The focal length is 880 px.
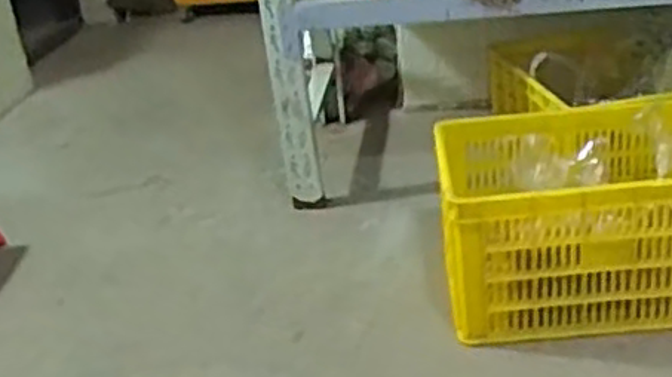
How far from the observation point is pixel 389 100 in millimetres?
2638

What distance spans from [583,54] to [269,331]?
1079 mm

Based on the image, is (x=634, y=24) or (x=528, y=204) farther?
(x=634, y=24)

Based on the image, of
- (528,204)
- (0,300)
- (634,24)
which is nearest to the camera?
(528,204)

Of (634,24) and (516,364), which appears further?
(634,24)

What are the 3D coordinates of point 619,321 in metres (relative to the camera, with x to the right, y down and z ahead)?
(0.493, 0.231, 1.510)

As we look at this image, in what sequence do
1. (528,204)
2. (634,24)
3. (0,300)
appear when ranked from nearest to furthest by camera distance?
1. (528,204)
2. (0,300)
3. (634,24)

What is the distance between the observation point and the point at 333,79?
251.0 cm

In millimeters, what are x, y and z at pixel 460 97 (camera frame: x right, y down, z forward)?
(370, -271, 2598)

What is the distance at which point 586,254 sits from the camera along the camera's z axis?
1.458 meters

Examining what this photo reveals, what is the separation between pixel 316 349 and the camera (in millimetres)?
1489

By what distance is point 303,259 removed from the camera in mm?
1832

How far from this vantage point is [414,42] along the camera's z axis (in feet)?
8.264

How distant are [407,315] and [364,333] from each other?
89 millimetres

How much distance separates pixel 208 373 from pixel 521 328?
1.745ft

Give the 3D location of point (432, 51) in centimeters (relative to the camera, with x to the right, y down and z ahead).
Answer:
(27.9, -39.6, 253.4)

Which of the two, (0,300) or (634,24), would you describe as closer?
(0,300)

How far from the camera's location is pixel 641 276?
148.3cm

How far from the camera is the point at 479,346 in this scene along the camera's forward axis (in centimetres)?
149.7

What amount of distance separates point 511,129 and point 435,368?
50.8cm

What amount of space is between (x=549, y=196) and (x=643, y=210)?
0.531 ft

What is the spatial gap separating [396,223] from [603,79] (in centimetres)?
68.1

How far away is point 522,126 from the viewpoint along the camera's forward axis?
1701 millimetres
